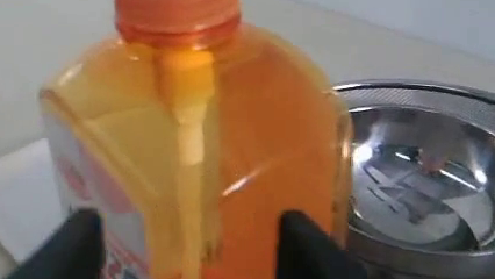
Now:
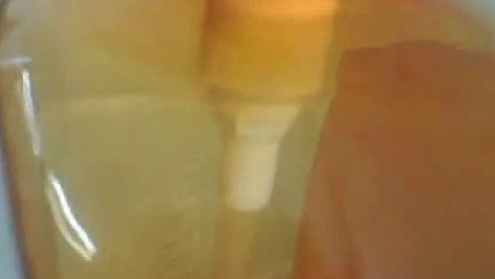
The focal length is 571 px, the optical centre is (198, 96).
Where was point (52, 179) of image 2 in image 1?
moved
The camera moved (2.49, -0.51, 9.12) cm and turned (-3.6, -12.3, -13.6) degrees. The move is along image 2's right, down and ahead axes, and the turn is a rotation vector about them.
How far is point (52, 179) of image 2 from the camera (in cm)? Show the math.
In image 1: it moved, so can't triangulate
Depth: about 34.3 cm
